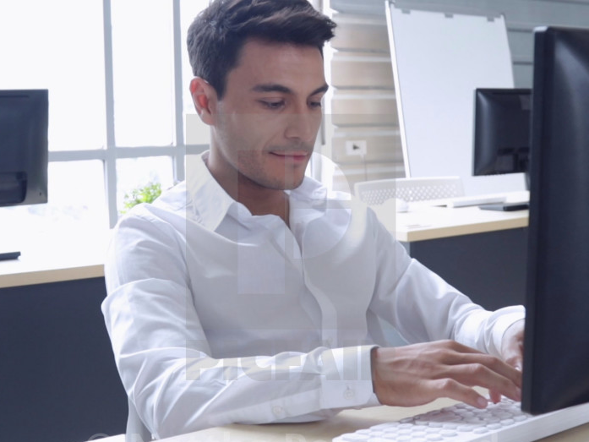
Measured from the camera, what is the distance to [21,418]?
2353 mm

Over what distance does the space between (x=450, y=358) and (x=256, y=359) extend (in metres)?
0.26

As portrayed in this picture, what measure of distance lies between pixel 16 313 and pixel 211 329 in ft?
3.81

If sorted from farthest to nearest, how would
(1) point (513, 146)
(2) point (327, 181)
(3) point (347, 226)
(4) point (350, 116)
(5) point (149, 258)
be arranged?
(4) point (350, 116), (1) point (513, 146), (2) point (327, 181), (3) point (347, 226), (5) point (149, 258)

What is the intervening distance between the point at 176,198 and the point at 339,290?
0.33 metres

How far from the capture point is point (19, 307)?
2.40m

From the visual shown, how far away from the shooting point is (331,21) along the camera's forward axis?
1540 mm

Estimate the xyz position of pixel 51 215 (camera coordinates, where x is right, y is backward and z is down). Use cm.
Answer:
(-133, -475, -3)

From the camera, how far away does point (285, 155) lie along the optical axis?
4.72ft

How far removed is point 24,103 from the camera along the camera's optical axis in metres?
2.63

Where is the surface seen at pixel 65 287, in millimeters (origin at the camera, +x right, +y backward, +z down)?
(-651, -2461, 190)

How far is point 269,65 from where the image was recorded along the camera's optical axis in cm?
144

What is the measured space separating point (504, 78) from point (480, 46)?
10.5 inches

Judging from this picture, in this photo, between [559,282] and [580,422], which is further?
[580,422]

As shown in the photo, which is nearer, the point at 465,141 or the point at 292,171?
the point at 292,171

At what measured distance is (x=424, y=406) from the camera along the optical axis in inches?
46.8

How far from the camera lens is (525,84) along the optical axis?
19.3 feet

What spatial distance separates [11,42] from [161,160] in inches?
41.7

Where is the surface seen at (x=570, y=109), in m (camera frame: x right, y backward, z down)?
(0.24, -0.74, -0.10)

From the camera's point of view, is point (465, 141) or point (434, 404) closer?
point (434, 404)

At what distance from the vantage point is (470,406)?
3.62ft

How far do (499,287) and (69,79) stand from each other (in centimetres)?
257

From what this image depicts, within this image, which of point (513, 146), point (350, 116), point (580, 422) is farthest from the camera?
point (350, 116)
